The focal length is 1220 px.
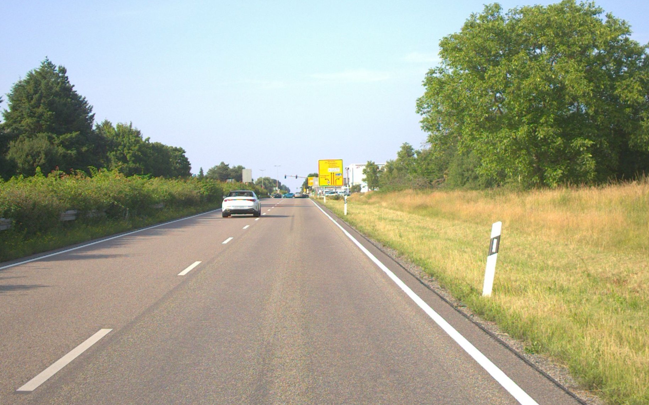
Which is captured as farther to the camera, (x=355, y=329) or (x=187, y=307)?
(x=187, y=307)

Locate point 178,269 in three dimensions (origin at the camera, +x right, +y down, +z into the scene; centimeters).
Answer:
(-266, 121, 2217)

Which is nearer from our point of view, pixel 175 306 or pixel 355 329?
pixel 355 329

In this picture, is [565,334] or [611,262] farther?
[611,262]

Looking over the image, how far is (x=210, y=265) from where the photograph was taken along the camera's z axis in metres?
23.4

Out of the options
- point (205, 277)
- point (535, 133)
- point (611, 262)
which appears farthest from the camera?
point (535, 133)

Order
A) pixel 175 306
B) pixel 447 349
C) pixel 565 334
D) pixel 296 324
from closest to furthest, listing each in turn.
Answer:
pixel 447 349
pixel 565 334
pixel 296 324
pixel 175 306

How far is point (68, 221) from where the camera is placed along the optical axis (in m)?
34.3

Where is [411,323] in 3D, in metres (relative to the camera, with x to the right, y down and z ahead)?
(0.98, 1.35, 13.71)

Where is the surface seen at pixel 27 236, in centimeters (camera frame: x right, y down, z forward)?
(-678, 78, 2772)

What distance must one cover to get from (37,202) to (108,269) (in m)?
8.52

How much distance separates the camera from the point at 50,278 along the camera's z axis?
19872 mm

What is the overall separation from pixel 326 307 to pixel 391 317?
1.24 m

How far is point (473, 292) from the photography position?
17.2m

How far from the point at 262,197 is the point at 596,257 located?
37.1 m

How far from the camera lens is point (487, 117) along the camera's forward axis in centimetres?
6137

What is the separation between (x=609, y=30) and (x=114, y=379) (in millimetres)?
51110

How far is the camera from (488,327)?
13.5 m

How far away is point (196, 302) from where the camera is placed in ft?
52.4

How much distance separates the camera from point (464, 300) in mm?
17163

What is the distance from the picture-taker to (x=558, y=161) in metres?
60.3

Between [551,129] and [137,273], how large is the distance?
39968mm

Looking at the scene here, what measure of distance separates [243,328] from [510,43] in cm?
4817
